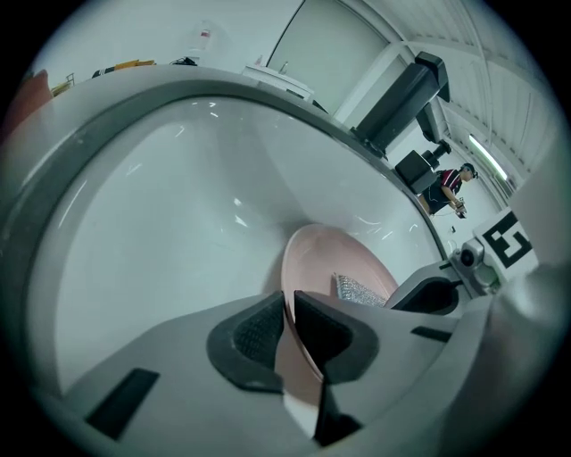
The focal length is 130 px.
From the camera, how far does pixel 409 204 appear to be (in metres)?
0.214

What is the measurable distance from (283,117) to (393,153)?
408.0cm

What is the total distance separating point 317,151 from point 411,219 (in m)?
0.255

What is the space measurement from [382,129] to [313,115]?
0.358ft

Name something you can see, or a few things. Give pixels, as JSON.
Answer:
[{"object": "plate", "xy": [331, 260]}]

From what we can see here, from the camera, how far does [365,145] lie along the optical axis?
148 mm

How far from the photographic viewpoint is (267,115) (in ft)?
0.311

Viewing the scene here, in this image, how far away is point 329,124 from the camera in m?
0.114

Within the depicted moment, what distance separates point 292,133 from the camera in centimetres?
11.4

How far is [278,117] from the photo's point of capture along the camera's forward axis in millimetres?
98

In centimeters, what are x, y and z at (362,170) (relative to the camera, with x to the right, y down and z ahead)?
(10.3, -7.8, 16.0)

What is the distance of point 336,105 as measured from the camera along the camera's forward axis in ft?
6.356

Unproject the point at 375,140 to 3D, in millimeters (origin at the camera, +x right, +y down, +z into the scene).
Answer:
(124, -121, 148)

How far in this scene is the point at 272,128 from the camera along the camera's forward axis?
10.7cm
